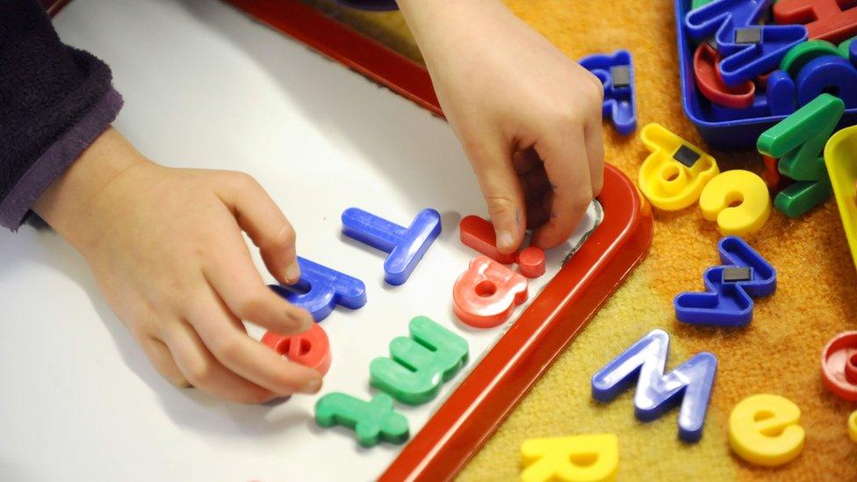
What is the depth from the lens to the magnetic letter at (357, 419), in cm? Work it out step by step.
Edge pixels: (315, 420), (408, 421)
Actual span parallel to the image plane ≈ 3.4 cm
Span in the image = √((408 - 315)² + (421 - 420)²) = 93 px
Focal length ≈ 1960 px
Depth = focal length × actual span / span in the image = 1960 × 3.4 / 93 = 71.7 cm
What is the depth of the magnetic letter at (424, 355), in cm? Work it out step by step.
Edge pixels: (449, 330), (388, 395)
Actual span parallel to the image plane ≈ 3.3 cm
Span in the image = √((449 - 388)² + (395 - 330)²) = 89 px
Depth = focal length × actual span / span in the image = 1960 × 3.3 / 89 = 72.7 cm
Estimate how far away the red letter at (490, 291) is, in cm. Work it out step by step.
Edge pixels: (509, 267), (464, 324)
Actual span parallel to the image plane ≈ 2.7 cm
Span in the image = √((509 - 464)² + (324 - 267)²) = 73 px
Depth = focal length × actual span / span in the image = 1960 × 2.7 / 73 = 72.5 cm
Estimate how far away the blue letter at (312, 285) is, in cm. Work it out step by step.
Edge pixels: (297, 257), (363, 306)
Actual span parallel to the image plane ≈ 3.1 cm
Span in the image = √((363 - 297)² + (306 - 257)²) = 82 px
Depth = focal length × actual span / span in the image = 1960 × 3.1 / 82 = 74.1 cm
